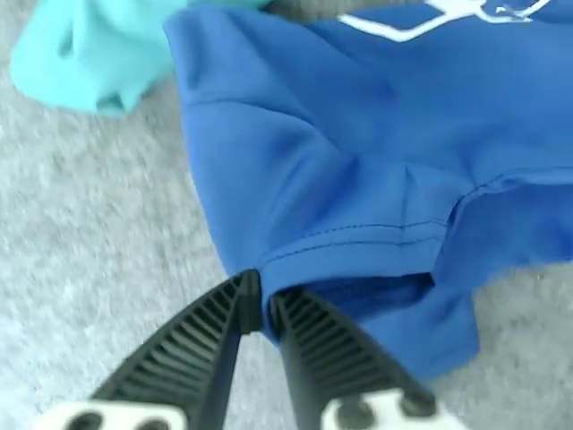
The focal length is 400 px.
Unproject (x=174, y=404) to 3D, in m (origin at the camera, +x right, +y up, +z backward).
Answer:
(-0.022, -0.036, -0.079)

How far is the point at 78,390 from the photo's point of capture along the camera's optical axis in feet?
0.892

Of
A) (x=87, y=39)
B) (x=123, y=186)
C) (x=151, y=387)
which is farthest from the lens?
(x=123, y=186)

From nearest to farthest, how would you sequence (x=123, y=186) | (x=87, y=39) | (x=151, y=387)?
(x=151, y=387), (x=87, y=39), (x=123, y=186)

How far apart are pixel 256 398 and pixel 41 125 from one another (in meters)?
0.218

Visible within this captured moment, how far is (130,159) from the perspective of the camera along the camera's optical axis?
9.74 inches

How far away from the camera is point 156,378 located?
0.085 metres

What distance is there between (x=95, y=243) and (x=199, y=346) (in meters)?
0.189

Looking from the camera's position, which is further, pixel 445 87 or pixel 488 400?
pixel 488 400

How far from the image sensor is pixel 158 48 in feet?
0.667

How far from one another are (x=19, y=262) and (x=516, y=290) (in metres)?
0.315

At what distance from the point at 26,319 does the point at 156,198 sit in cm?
12.0

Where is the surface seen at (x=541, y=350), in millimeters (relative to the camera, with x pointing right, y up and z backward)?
(163, -85, -258)

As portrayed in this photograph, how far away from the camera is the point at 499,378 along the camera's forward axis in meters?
0.261

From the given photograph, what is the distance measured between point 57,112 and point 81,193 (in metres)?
0.050

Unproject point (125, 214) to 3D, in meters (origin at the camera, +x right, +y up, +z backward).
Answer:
(-0.099, 0.001, -0.253)

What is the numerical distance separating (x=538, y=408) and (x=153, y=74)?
312 mm

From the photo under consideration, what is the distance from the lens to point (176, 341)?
0.097 meters

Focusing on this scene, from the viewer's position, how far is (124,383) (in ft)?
0.270

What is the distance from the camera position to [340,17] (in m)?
0.220

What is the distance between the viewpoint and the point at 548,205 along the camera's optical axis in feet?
0.687

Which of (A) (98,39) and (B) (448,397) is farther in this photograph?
(B) (448,397)

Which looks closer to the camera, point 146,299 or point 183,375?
point 183,375
